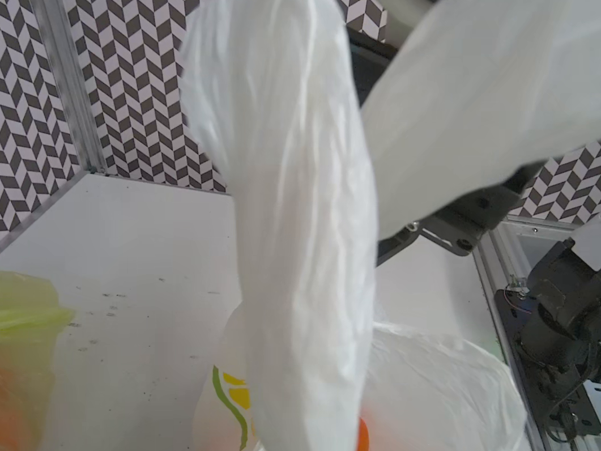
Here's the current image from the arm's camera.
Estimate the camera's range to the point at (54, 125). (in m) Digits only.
0.630
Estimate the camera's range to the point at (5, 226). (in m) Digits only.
0.556
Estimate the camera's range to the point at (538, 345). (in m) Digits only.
0.441
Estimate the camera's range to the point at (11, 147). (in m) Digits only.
0.550
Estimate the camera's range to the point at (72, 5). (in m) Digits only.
0.594
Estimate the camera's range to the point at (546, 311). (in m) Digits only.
0.442
